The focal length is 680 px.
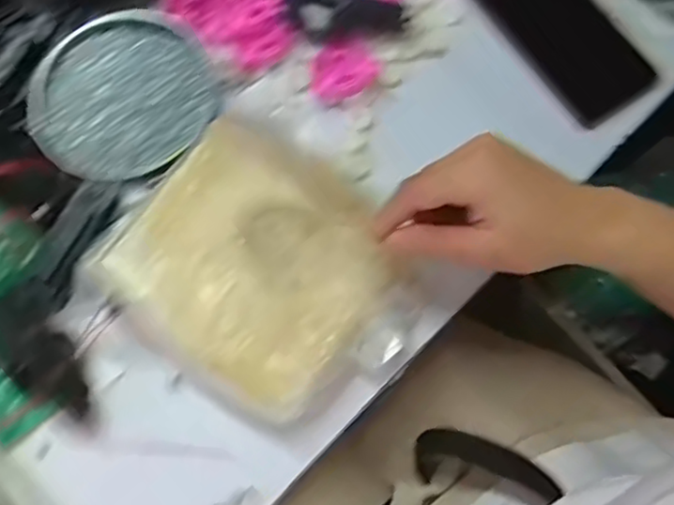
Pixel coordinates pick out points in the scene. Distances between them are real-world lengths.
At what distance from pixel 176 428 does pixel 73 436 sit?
2.83 inches

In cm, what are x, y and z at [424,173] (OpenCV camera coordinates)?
(5.1, -4.6, 39.7)

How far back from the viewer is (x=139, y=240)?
0.47 m

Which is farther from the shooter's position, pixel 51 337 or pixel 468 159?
pixel 51 337

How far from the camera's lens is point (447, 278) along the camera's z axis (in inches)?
18.65

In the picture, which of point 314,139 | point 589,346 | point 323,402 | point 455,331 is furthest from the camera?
point 589,346

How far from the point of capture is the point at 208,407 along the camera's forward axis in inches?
18.39

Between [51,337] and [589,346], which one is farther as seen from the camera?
[589,346]

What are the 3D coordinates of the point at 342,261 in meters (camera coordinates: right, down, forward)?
(0.003, 0.006, 0.461)

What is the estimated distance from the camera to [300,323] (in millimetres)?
449

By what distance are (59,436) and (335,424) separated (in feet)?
0.62

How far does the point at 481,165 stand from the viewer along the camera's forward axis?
38.6cm

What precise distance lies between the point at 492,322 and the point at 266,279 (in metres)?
0.59

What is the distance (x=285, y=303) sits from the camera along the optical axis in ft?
1.49

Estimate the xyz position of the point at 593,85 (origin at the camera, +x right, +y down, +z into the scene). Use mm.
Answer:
(208, -135, 553)

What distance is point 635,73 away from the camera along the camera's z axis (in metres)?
0.53

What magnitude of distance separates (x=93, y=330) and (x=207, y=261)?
0.292ft

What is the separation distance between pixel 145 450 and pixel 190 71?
283mm

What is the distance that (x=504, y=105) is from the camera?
0.54 meters

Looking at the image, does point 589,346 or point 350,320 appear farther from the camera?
point 589,346

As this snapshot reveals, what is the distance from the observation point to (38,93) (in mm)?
524

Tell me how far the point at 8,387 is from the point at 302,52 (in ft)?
1.09

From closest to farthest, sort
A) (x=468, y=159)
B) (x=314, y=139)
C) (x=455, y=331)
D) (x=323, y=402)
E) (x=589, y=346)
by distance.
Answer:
(x=468, y=159) → (x=323, y=402) → (x=314, y=139) → (x=455, y=331) → (x=589, y=346)
